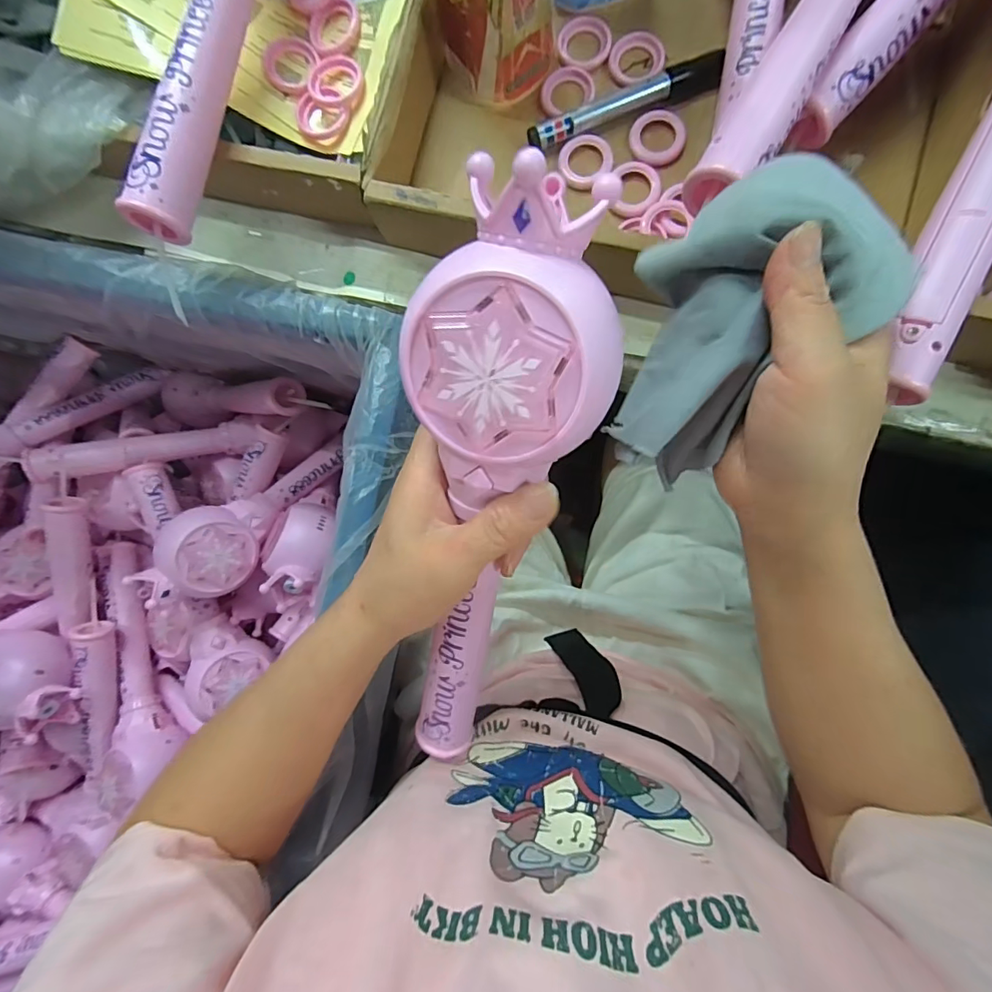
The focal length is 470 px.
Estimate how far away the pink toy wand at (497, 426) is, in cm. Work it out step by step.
Edges: (528, 147), (446, 759)
True size ≈ 29.8 cm
Apparent size = √((528 − 446)² + (759 − 147)²) = 617 px
Depth = focal length × true size ÷ apparent size = 470 × 29.8 ÷ 617 = 22.7 cm
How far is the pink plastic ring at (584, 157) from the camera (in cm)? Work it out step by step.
Edges: (585, 134), (585, 191)
True size ≈ 3.9 cm
Apparent size = 191 − 134 = 57 px
Depth = focal length × true size ÷ apparent size = 470 × 3.9 ÷ 57 = 32.2 cm
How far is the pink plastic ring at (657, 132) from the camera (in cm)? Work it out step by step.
Edges: (628, 138), (686, 138)
True size ≈ 4.0 cm
Apparent size = 686 − 628 = 58 px
Depth = focal length × true size ÷ apparent size = 470 × 4.0 ÷ 58 = 32.4 cm
